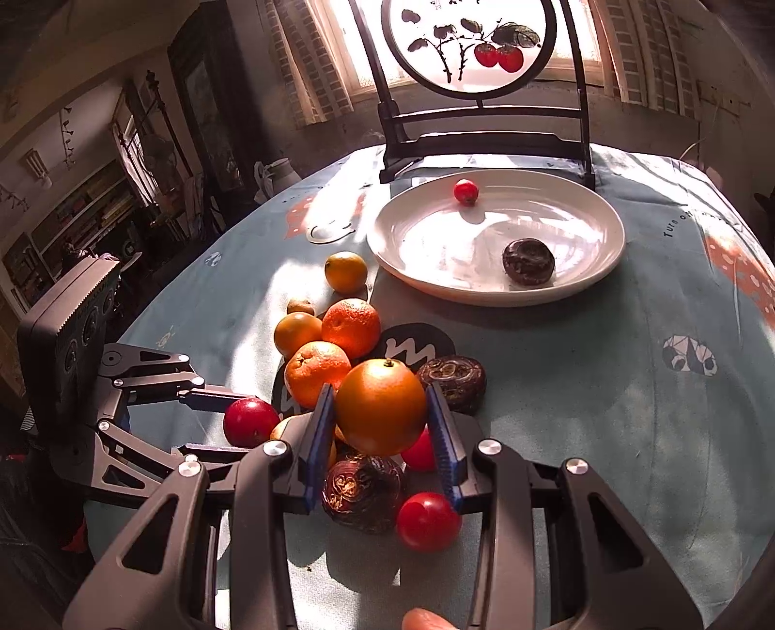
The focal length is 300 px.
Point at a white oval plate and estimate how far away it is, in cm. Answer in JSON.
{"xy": [440, 245], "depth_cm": 28.9}
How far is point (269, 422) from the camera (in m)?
0.166
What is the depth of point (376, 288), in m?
0.274
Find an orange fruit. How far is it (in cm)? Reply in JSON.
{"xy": [380, 405], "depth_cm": 10.1}
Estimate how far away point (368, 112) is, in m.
1.051
